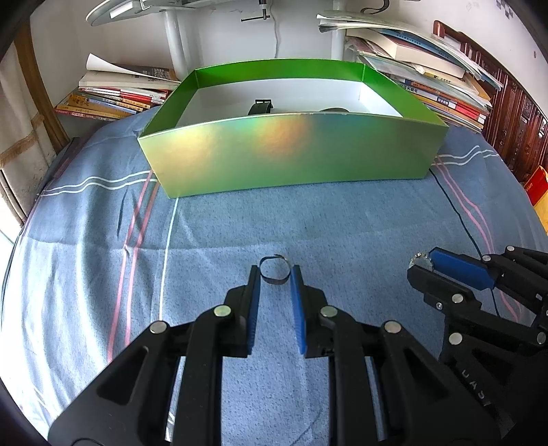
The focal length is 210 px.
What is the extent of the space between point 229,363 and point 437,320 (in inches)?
5.99

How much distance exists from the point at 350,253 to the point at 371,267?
2.0 cm

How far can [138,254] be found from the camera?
0.153m

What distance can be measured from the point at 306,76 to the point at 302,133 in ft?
0.673

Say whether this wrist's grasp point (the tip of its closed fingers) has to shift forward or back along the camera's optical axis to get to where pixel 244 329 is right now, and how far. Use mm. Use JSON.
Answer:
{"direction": "back", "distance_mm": 62}

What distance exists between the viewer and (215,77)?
0.851ft

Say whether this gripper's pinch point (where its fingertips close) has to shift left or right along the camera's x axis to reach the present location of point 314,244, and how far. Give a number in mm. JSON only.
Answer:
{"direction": "right", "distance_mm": 31}

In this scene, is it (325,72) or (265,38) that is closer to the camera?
(325,72)

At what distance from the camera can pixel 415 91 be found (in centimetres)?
27.0

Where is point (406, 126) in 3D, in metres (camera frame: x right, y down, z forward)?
(0.110, -0.076, 0.137)

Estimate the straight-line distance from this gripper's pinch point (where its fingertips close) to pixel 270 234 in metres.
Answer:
0.039

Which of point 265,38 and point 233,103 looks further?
point 265,38

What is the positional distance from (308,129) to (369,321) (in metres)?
0.140

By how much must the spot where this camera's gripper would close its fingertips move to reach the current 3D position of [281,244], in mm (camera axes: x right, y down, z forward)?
(6, -15, 26)

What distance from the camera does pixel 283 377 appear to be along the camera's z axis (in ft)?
0.332

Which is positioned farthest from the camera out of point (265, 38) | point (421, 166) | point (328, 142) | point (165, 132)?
point (265, 38)

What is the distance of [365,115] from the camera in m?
0.131

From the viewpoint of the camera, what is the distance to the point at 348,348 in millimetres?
55

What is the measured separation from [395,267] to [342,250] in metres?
0.045

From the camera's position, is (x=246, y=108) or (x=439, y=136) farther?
(x=246, y=108)

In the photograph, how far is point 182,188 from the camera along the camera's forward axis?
0.177 meters

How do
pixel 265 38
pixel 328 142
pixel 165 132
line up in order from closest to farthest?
pixel 165 132, pixel 328 142, pixel 265 38

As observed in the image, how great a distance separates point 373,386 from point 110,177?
350 mm

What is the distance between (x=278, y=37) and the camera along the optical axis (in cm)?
35.7

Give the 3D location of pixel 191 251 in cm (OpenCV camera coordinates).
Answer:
(-6.4, 2.6, 15.5)

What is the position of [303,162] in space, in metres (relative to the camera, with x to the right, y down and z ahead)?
(0.024, -0.045, 0.166)

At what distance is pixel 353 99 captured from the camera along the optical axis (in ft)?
0.986
